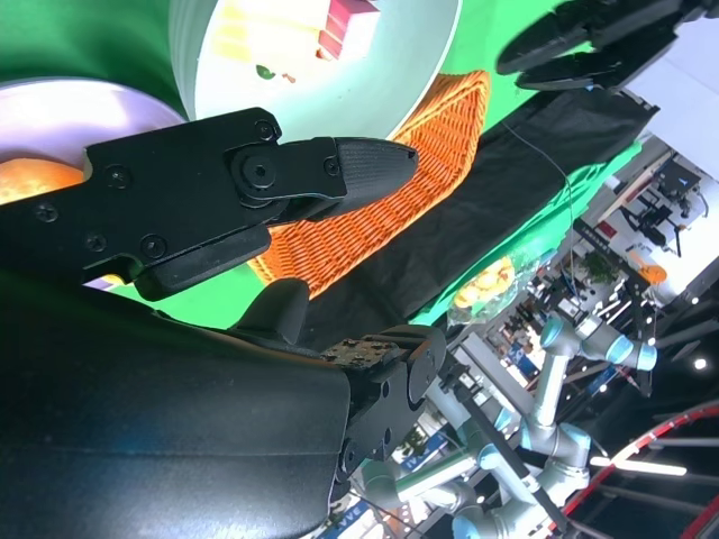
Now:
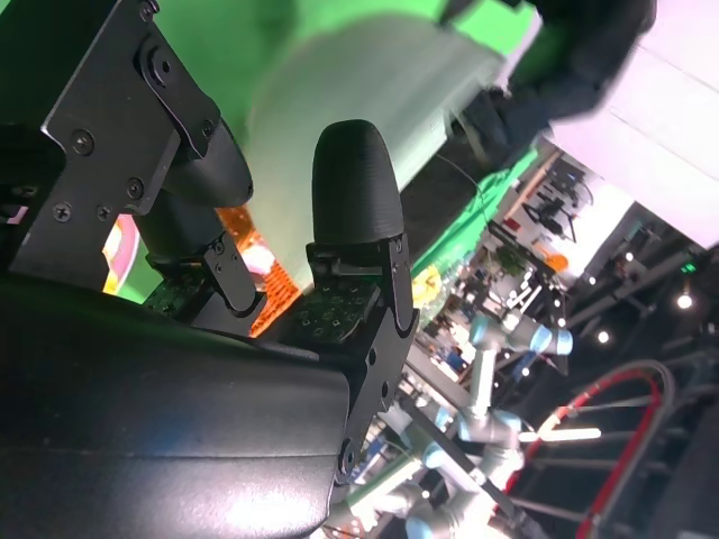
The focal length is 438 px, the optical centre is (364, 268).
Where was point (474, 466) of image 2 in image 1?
[529, 474]
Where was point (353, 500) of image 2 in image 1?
[401, 486]
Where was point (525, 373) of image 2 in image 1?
[602, 389]
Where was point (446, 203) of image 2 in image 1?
[529, 193]
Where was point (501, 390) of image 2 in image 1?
[573, 403]
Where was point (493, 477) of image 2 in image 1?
[552, 493]
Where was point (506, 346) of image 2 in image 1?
[579, 353]
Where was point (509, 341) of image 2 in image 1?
[583, 348]
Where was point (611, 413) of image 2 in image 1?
[701, 453]
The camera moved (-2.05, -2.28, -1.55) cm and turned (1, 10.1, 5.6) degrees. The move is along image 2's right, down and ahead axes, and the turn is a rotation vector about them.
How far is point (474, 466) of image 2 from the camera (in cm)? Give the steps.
Same point in image 1: (529, 474)
Lens distortion: small
With the camera's turn undone = (529, 474) rotated by (-1, -10.1, -5.6) degrees = (465, 460)
Shift in x = 465 - 474 = -9 px, too small to triangulate
Estimated depth ≈ 88.6 cm
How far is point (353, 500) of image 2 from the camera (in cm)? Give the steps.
Same point in image 1: (401, 486)
Lens distortion: small
With the camera's turn undone = (401, 486) rotated by (-1, -10.1, -5.6) degrees = (345, 494)
Shift in x = 345 - 353 = -8 px, too small to triangulate
Estimated depth ≈ 125.9 cm
